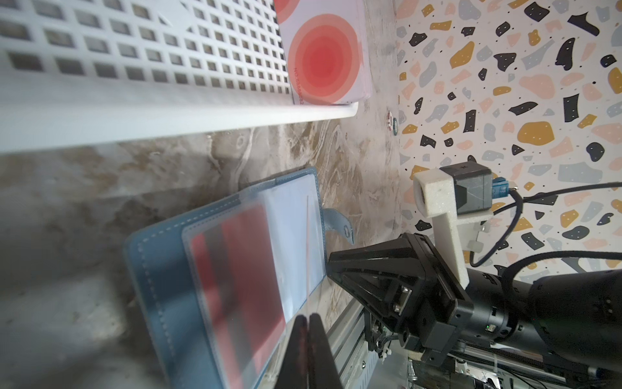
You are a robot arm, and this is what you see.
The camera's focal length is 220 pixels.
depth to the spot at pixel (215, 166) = 12.1 cm.
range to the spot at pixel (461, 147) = 59.8 cm.
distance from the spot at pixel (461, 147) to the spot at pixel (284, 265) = 65.1 cm.
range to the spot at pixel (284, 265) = 15.7 cm.
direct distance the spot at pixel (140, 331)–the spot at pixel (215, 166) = 7.8 cm.
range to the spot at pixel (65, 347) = 7.3 cm.
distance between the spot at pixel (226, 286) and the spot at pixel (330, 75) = 14.7 cm.
